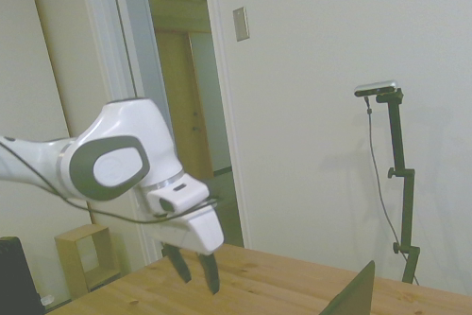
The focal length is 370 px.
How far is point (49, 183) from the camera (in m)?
0.56
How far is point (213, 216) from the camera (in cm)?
57.9
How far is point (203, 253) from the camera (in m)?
0.61
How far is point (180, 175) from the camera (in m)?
0.60
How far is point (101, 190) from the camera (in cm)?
50.1
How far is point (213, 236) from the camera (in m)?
0.58
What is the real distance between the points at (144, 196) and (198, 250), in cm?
12.3
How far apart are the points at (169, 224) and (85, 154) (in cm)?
19.2
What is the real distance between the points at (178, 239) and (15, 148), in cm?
27.1
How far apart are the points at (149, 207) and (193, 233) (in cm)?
8.4
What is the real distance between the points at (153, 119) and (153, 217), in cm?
18.9
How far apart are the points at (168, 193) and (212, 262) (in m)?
0.15
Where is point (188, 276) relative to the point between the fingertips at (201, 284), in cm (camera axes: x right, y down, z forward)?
-3.0, -0.9, 2.6
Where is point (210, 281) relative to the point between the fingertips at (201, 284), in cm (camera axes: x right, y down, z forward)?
2.4, -1.7, -5.1
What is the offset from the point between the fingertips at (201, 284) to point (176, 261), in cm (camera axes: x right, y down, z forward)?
-4.9, -4.1, 0.5
